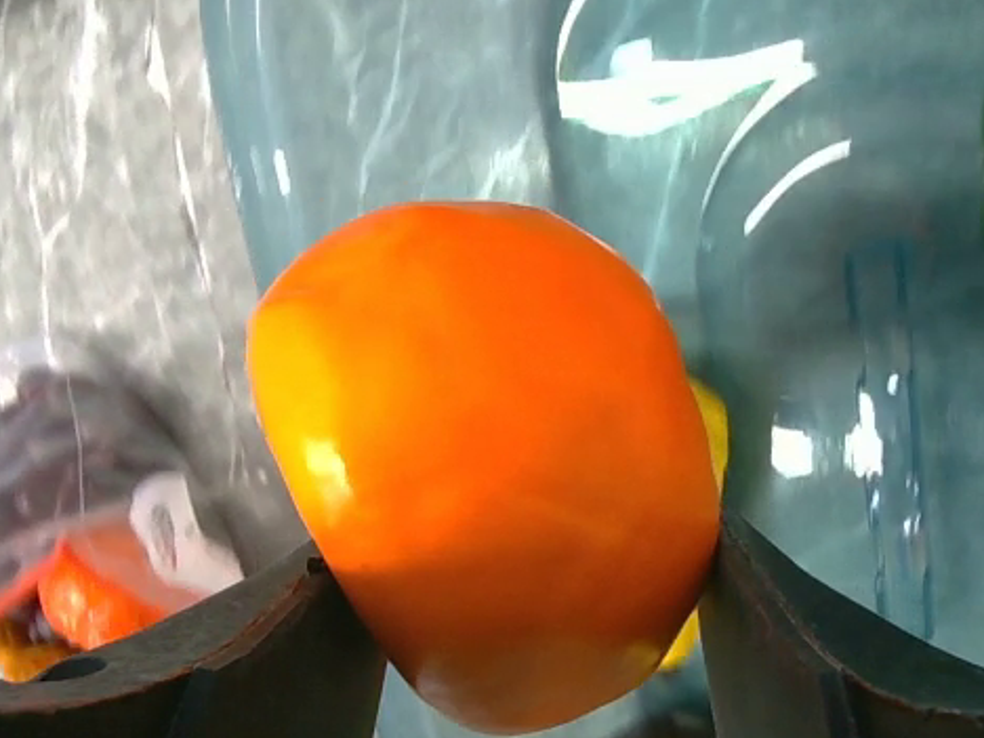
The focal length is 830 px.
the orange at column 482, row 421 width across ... 0.05 metres
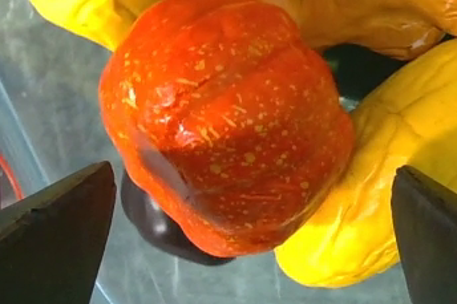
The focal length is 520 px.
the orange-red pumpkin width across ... 0.06 metres
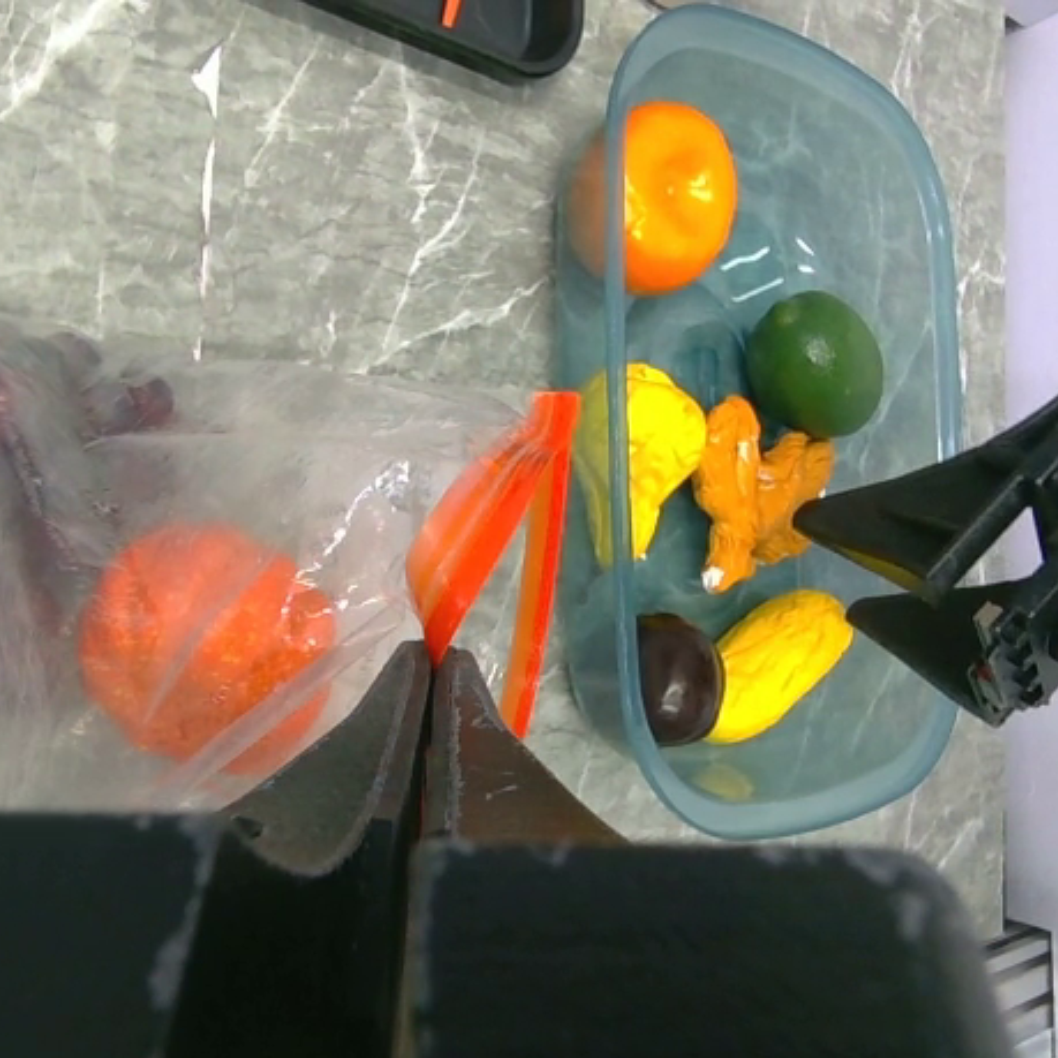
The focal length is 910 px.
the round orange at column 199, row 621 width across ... 0.07 metres
